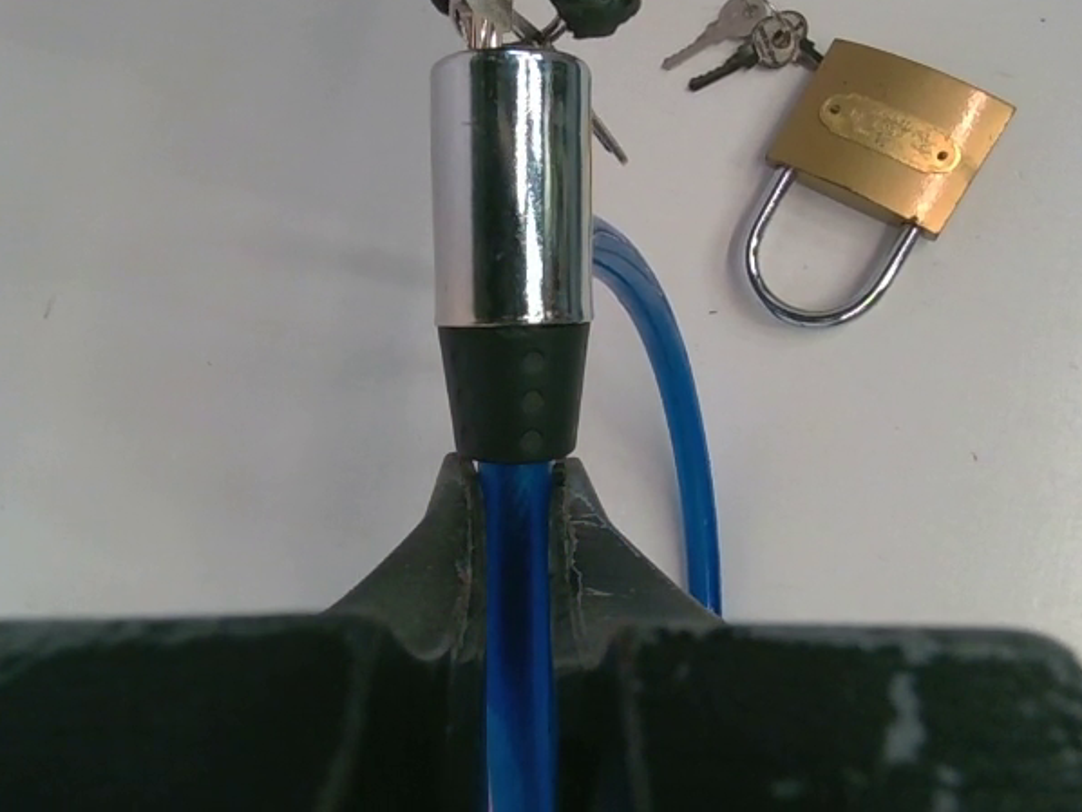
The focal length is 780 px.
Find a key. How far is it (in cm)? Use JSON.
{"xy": [771, 47], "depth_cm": 29.9}
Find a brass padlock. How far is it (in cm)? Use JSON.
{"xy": [889, 132], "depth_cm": 26.9}
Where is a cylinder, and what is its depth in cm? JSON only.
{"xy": [511, 93], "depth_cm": 10.7}
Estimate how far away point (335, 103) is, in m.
0.366
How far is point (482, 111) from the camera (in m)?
0.108
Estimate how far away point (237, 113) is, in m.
0.385
